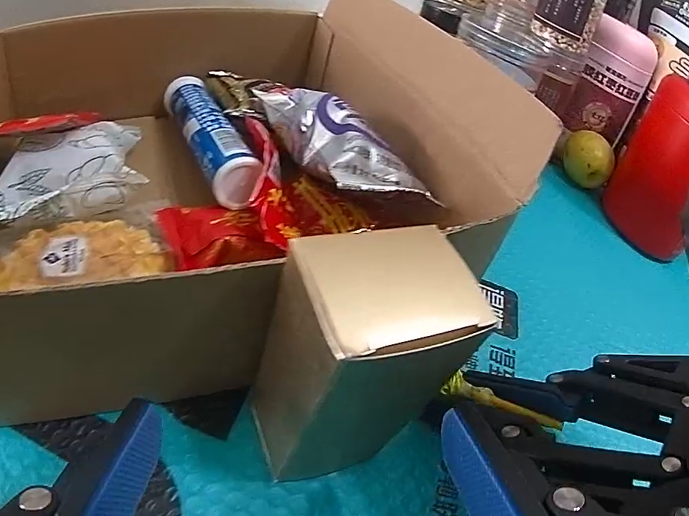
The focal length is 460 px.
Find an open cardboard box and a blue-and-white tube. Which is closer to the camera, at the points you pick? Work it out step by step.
Open cardboard box: pixel (74, 344), depth ≈ 12.7 cm
Blue-and-white tube: pixel (209, 136), depth ≈ 22.9 cm
Compare the depths: 12.7 < 22.9
Closer to the camera: open cardboard box
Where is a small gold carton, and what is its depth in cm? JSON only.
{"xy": [359, 344], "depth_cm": 9.4}
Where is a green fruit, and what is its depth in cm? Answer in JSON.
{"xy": [588, 157], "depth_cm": 35.1}
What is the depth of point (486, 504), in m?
0.08
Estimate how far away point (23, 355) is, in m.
0.12
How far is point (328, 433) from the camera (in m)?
0.13
